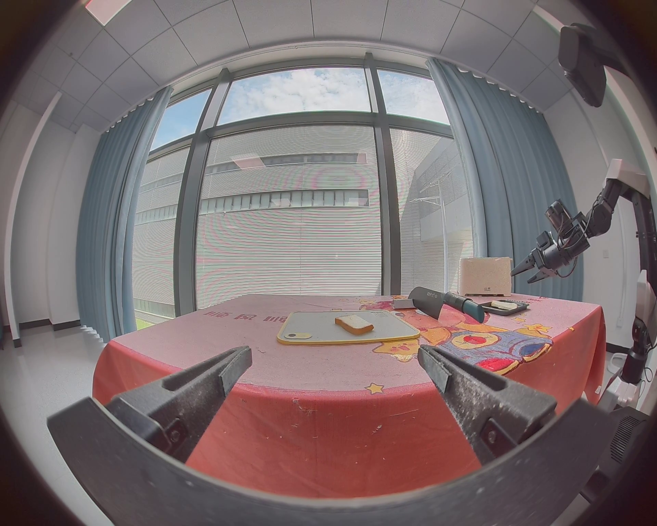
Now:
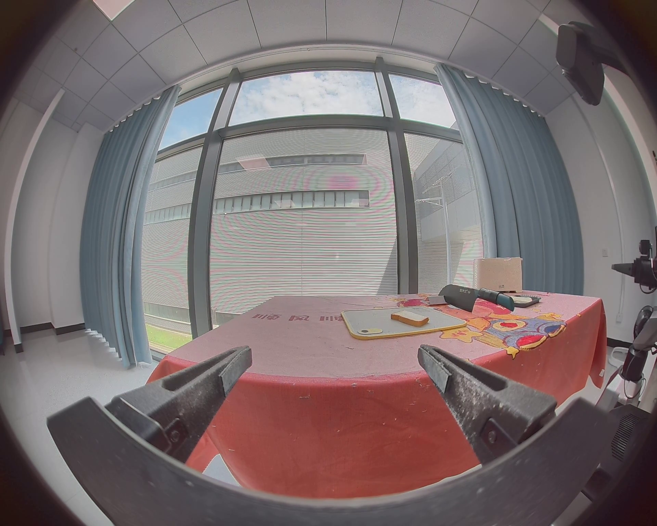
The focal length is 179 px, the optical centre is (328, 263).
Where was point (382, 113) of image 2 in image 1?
[370, 108]
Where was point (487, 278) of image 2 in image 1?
[472, 280]
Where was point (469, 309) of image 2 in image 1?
[436, 316]
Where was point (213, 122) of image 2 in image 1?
[200, 122]
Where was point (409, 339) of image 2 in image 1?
[334, 349]
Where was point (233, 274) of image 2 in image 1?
[218, 272]
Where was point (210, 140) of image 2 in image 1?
[197, 140]
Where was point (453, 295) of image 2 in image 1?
[422, 298]
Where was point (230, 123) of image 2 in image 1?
[218, 123]
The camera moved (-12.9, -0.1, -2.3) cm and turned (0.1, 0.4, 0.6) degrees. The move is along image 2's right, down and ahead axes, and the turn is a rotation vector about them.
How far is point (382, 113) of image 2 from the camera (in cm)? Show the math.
Match in image 1: (370, 108)
Lens distortion: too large to triangulate
Depth by eye ~ 113.2 cm
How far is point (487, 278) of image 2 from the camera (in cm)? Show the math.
Match in image 1: (472, 280)
Lens distortion: too large to triangulate
Depth by eye ~ 63.8 cm
